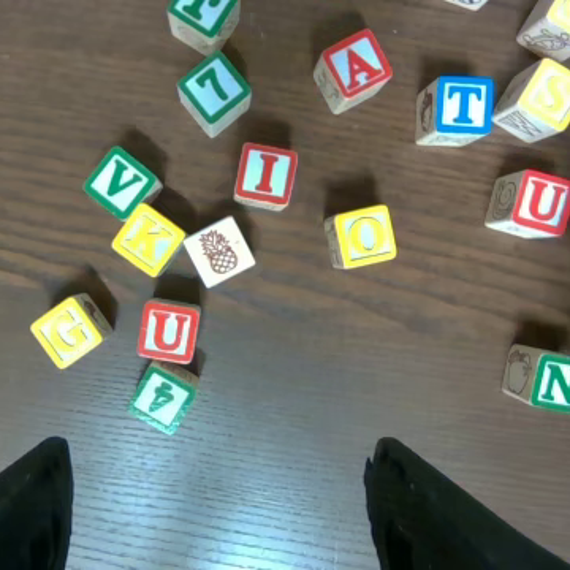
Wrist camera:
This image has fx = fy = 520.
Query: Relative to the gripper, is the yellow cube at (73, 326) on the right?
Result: No.
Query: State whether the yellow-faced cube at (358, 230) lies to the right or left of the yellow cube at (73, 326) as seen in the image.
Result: right
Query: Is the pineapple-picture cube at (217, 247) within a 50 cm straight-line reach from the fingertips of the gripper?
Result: Yes.
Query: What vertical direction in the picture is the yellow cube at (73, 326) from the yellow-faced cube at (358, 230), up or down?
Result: down
